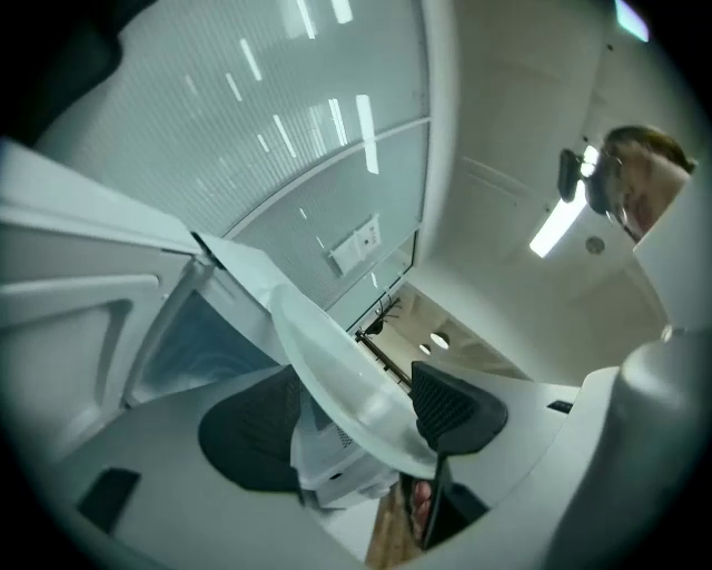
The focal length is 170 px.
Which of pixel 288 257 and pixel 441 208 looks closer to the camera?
pixel 288 257

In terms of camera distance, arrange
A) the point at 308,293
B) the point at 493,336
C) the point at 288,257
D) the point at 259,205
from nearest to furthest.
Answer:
the point at 259,205 < the point at 288,257 < the point at 308,293 < the point at 493,336

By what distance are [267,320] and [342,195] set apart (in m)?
0.915

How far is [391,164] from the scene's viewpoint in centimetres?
94.7

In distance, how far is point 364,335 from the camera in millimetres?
2176

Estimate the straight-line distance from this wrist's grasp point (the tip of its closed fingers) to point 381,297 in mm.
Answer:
2248

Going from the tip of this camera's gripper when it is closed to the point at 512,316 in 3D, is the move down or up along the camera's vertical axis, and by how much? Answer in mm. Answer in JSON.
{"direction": "down", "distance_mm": 410}

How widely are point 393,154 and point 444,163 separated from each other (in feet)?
2.656

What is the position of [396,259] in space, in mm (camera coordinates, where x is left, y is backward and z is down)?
(-465, -1975, -289)

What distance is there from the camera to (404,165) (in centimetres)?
103.0

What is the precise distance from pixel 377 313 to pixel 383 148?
1952 millimetres

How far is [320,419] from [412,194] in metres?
1.560

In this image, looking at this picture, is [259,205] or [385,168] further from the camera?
[385,168]

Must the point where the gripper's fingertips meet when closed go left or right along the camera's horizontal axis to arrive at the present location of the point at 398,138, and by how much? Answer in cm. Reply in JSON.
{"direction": "right", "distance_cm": 24.8}

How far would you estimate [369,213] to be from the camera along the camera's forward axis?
3.671 ft

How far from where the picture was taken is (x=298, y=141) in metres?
0.546

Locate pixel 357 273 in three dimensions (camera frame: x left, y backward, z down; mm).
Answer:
(1, -1480, -95)

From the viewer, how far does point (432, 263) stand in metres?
2.495

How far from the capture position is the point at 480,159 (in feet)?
4.052

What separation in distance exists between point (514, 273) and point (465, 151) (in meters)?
1.878

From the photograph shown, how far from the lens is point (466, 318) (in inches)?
80.22

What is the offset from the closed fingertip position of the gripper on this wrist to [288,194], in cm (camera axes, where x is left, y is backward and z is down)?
(31.9, -56.5, -45.8)

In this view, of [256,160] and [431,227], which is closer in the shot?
[256,160]

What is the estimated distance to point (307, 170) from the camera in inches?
25.87

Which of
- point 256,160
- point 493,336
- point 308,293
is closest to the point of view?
point 256,160

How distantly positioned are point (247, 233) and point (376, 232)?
0.928 meters

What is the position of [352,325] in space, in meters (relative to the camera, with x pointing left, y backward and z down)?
(0.077, -2.234, 0.564)
